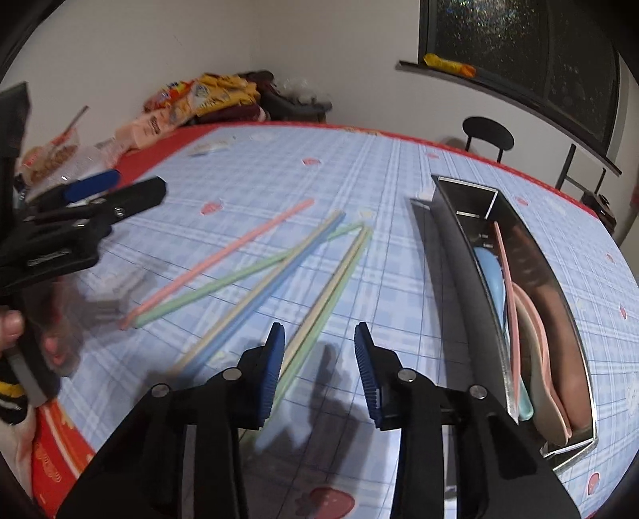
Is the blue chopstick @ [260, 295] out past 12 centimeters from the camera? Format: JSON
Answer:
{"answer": true}
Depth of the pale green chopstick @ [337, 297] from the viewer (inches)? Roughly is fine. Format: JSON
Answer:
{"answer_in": 7}
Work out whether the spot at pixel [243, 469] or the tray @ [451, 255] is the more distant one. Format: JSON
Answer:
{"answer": "tray @ [451, 255]"}
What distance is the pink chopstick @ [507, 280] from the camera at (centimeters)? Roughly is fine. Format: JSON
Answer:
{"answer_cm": 16}
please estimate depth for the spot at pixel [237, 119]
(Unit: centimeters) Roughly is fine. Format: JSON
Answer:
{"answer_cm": 66}
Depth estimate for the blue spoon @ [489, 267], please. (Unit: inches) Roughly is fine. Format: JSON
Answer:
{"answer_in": 6}
